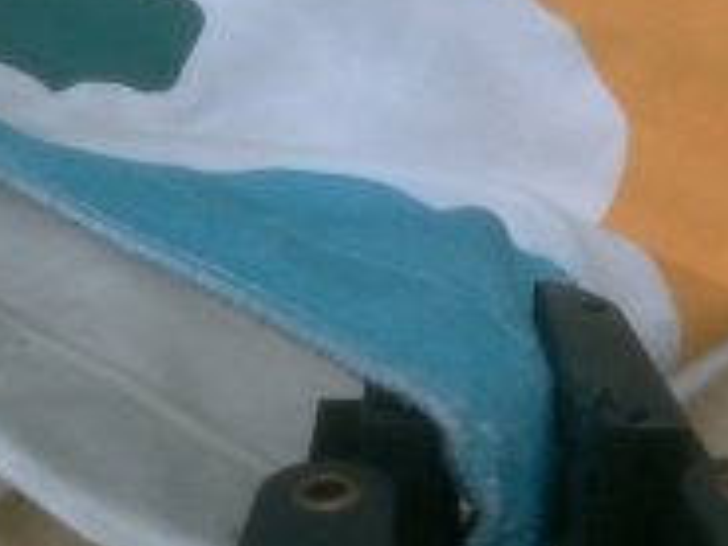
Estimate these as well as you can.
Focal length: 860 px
is the spot at pixel <690, 168> closer than 0.1 meters to the camera
True or false?
False.
is the spot at pixel <575, 334> closer than 0.2 meters to the camera
True or false?
True.
is the spot at pixel <346, 41> closer than 0.2 meters to the camera
True or false?
False.
